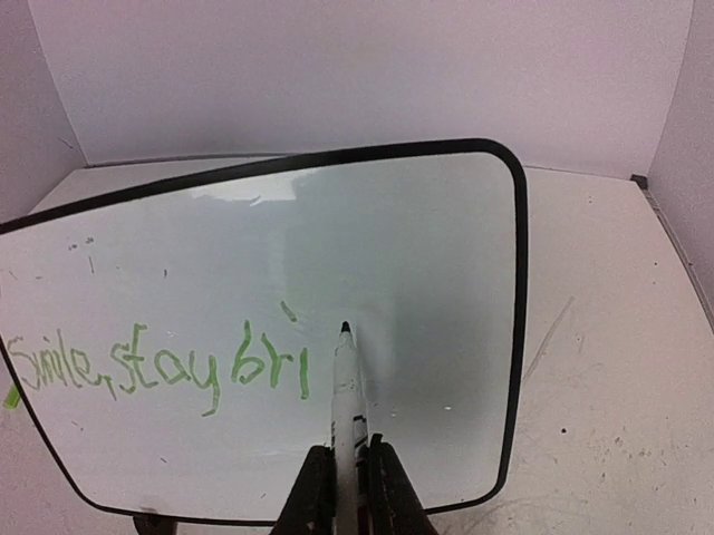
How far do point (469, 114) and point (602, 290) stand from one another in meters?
0.322

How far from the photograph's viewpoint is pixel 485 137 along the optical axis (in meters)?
0.536

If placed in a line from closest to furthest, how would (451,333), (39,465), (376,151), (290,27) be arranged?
1. (376,151)
2. (451,333)
3. (39,465)
4. (290,27)

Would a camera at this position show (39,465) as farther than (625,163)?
No

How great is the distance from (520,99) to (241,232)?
19.43 inches

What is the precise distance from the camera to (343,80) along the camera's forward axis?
526 mm

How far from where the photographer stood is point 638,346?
0.283m

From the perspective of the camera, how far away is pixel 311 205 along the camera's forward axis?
0.150 meters

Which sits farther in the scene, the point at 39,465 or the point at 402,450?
the point at 39,465

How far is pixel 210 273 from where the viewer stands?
157 mm

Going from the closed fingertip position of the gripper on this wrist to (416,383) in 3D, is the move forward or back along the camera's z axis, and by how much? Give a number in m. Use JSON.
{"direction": "forward", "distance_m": 0.079}

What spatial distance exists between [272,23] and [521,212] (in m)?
0.505

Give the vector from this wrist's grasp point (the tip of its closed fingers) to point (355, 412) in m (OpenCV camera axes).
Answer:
(0.000, -0.013, 0.006)

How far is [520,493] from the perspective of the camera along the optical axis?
217mm

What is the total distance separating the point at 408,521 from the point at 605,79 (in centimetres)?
58.9

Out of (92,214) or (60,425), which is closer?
(92,214)

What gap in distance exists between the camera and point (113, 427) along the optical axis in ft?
0.592

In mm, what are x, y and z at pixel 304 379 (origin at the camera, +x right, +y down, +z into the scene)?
(-21, 49, 171)

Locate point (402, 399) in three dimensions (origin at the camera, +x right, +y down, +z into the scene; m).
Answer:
(0.025, 0.061, 0.175)

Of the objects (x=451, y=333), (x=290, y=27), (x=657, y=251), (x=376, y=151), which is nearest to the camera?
(x=376, y=151)

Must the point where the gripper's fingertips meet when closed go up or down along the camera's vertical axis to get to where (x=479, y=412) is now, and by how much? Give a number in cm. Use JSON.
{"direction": "down", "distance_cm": 2.0}

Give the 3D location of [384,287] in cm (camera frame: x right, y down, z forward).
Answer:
(1.5, 0.6, 16.0)

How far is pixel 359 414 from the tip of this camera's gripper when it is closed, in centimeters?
1.4

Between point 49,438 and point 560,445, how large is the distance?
0.361 meters

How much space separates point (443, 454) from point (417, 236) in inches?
4.65

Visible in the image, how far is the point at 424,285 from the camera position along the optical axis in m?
0.160

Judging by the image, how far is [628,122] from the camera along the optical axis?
0.441m
